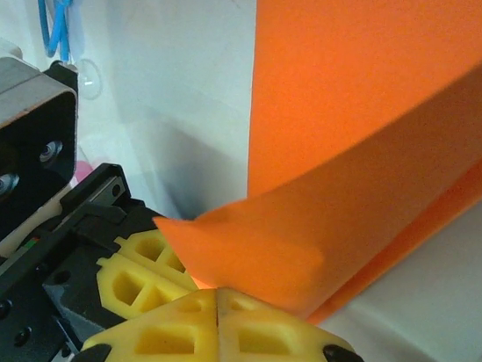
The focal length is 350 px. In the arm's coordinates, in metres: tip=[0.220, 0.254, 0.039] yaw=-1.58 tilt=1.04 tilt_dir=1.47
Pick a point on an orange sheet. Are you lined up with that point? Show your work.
Orange sheet: pixel (399, 53)
Going straight down, the gripper lands at: (302, 271)
Offset right in the image ≈ 0.021 m
Offset up in the image ≈ 0.065 m
Image right, in the arm's axes = (cos(yaw), sin(yaw)) = (cos(-1.58), sin(-1.58)) = (-0.009, -1.000)
Image up, in the arm's axes = (-sin(yaw), cos(yaw)) = (1.000, -0.009)
Move = offset right × image right + offset up × image up = 0.021 × (-0.009, -1.000) + 0.065 × (1.000, -0.009) = (0.065, -0.022) m
Goal = tip + move = (0.220, 0.254) + (0.065, -0.022) = (0.285, 0.232) m
Distance to move = √(0.065² + (-0.022)²) = 0.069 m
Lined up (within 0.02 m)? 0.069 ≥ 0.02, so no
